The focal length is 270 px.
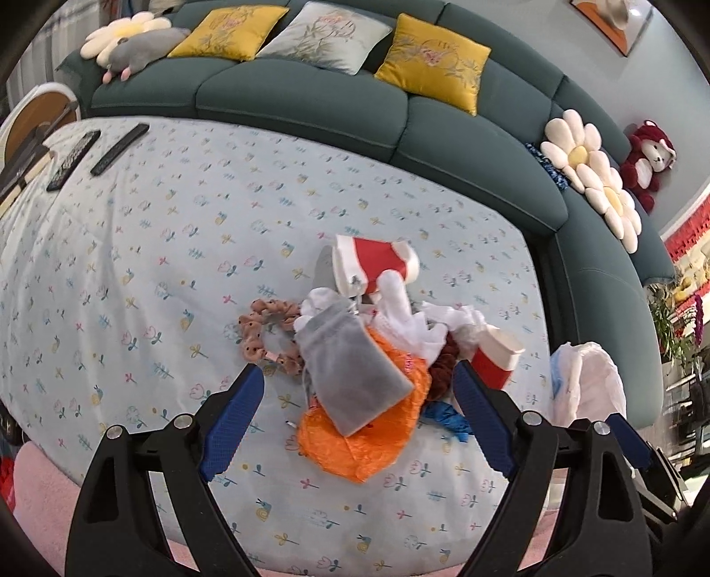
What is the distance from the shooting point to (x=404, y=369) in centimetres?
19.8

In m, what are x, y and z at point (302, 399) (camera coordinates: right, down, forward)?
(-0.048, 0.100, 0.228)

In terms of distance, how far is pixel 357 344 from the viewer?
0.19 metres

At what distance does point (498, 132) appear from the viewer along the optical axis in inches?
33.90

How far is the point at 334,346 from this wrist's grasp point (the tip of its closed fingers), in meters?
0.07

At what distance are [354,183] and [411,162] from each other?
0.45 meters

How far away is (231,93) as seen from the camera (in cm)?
63.4

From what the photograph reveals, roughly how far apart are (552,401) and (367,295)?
1.031 feet

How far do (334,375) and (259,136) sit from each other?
41.3 cm

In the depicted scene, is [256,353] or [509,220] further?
[509,220]

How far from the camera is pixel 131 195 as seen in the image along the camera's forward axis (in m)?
0.28

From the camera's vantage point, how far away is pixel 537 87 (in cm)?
86.9

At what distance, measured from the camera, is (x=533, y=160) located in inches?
33.14

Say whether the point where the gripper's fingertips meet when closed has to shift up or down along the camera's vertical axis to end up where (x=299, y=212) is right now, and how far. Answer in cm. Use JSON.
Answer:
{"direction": "up", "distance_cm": 13.2}

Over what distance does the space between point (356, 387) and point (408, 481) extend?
0.12 meters

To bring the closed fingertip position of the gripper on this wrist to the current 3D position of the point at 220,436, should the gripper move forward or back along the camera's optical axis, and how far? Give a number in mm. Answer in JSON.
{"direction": "back", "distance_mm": 59}

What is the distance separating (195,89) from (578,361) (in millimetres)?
1215

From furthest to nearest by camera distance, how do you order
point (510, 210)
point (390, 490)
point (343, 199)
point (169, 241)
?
point (510, 210) → point (343, 199) → point (169, 241) → point (390, 490)

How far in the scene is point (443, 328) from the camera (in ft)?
0.87

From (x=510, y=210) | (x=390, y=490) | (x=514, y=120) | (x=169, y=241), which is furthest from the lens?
(x=514, y=120)

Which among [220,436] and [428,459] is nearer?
[220,436]

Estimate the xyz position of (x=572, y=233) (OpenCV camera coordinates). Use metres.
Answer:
(0.788, -0.200, 0.748)

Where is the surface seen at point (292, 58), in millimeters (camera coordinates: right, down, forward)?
(-237, -860, 736)

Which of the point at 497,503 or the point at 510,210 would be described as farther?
the point at 510,210

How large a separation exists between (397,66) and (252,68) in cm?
55.1

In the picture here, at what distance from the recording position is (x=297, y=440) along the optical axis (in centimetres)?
20.8

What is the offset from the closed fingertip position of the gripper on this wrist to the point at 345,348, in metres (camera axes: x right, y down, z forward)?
(-0.007, 0.009, 0.066)
